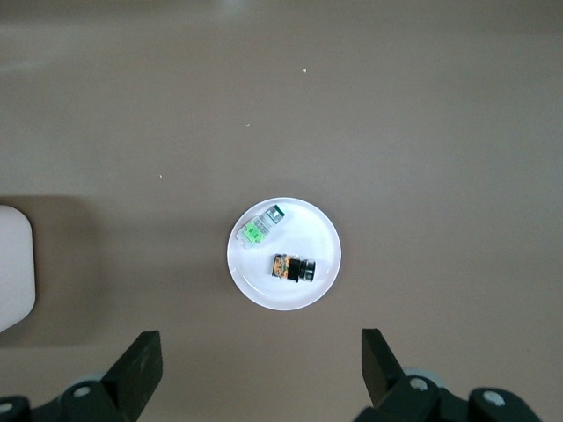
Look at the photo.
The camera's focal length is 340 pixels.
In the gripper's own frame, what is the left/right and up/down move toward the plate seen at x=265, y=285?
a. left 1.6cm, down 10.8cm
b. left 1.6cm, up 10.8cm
a.
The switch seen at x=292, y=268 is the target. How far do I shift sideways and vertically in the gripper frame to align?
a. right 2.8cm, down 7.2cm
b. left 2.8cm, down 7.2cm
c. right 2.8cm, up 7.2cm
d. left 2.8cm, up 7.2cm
a.
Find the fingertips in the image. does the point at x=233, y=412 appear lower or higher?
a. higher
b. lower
b.
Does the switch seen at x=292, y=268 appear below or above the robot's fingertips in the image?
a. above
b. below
a.
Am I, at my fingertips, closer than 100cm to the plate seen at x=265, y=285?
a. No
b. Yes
b.
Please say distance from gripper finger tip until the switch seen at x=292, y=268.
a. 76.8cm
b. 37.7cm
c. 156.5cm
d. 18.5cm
b.
